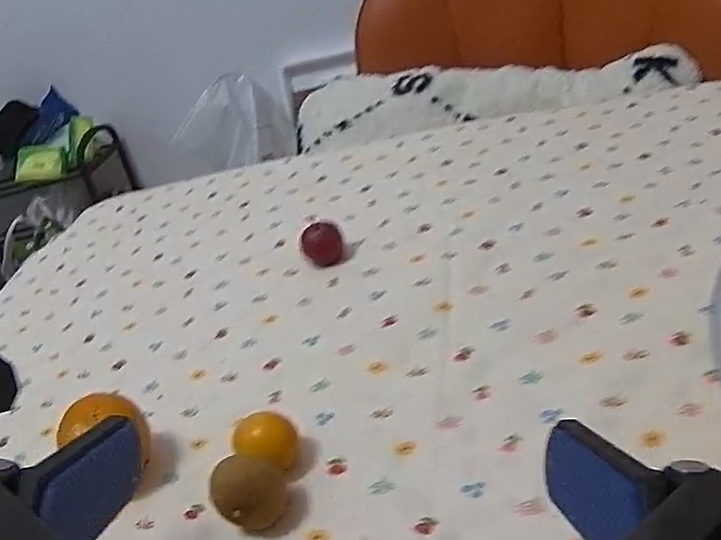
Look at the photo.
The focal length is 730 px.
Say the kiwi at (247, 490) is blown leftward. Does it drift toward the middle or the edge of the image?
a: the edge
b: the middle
a
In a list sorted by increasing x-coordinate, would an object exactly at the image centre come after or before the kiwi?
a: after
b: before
a
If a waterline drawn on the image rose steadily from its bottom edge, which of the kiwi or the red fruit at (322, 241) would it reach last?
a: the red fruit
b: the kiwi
a
